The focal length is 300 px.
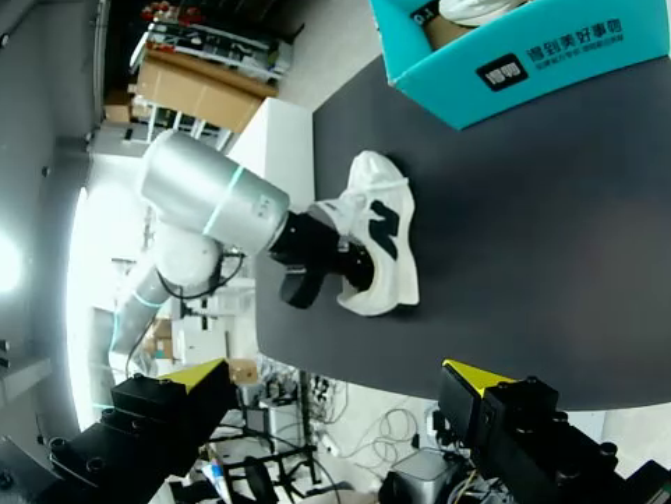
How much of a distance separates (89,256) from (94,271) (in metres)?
0.26

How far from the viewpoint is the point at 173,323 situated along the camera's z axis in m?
3.66

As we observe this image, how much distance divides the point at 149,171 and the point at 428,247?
40.2 centimetres

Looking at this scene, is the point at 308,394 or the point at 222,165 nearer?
the point at 222,165

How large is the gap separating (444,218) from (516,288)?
156 mm

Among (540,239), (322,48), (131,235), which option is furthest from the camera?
(131,235)

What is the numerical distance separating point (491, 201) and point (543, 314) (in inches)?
6.59

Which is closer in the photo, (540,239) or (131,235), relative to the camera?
(540,239)

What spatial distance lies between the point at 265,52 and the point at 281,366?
3554 millimetres

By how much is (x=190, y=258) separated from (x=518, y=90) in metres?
0.49

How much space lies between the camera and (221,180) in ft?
1.03

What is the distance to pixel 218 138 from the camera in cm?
465.3

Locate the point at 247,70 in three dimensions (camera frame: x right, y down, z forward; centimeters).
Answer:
(-109.0, -226.0, 306.1)

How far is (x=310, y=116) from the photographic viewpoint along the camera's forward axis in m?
0.78

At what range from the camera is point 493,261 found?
35.7cm

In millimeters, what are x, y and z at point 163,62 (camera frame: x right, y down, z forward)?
(-1941, -2170, 2418)

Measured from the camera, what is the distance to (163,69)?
2.43 metres

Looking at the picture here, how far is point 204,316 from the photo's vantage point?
10.987ft

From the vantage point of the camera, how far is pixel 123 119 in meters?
3.63

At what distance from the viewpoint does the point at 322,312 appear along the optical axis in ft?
2.17

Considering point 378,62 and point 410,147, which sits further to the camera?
point 378,62

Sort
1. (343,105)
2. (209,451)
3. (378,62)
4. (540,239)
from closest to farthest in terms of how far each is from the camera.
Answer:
1. (540,239)
2. (378,62)
3. (343,105)
4. (209,451)

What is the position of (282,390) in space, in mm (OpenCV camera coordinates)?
(-417, 1077, 2109)
